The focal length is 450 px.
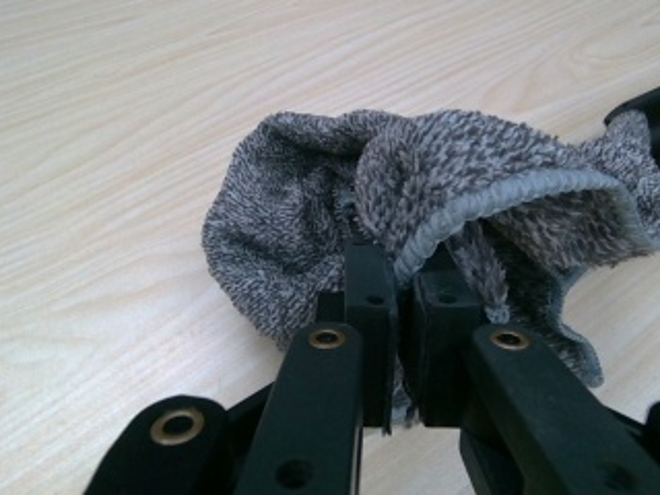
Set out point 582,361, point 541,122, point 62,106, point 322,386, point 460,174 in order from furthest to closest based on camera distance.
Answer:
point 62,106
point 541,122
point 582,361
point 460,174
point 322,386

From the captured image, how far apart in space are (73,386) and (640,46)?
0.41m

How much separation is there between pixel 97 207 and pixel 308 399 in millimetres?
220

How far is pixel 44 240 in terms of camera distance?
0.23 meters

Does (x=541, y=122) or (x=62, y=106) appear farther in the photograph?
(x=62, y=106)

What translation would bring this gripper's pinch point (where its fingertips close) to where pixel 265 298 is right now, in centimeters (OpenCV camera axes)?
(-3.6, 0.9, 3.3)

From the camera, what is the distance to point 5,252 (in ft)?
0.74

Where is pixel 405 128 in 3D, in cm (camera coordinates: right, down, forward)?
(1.9, -2.9, 11.0)

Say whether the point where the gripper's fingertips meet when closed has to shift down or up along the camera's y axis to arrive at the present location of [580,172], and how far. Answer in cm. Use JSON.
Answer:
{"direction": "up", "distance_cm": 2.4}

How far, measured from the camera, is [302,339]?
7.3cm

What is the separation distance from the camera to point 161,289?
0.691ft

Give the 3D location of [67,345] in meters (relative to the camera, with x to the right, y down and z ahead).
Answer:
(-0.112, 0.042, 0.196)

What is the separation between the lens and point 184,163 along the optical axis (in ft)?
0.84

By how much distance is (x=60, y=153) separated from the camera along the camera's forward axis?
0.27m

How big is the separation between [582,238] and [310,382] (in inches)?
3.02

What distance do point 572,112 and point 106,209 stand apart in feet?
0.91

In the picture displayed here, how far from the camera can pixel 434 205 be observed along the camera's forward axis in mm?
95

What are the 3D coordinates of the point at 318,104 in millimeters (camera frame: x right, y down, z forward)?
(-7, -90, 283)

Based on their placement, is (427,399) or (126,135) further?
(126,135)

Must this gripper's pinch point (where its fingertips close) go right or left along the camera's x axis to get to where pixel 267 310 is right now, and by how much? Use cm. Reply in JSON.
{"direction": "left", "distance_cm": 3.5}

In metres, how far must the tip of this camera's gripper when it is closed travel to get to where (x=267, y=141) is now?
0.07

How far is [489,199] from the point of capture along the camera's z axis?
90 mm

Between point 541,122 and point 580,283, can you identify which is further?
point 541,122

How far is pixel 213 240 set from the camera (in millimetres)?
154

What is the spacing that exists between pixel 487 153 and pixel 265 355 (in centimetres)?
13.0

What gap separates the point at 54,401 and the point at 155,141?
0.495ft

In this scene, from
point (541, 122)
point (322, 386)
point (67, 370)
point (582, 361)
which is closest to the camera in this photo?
point (322, 386)
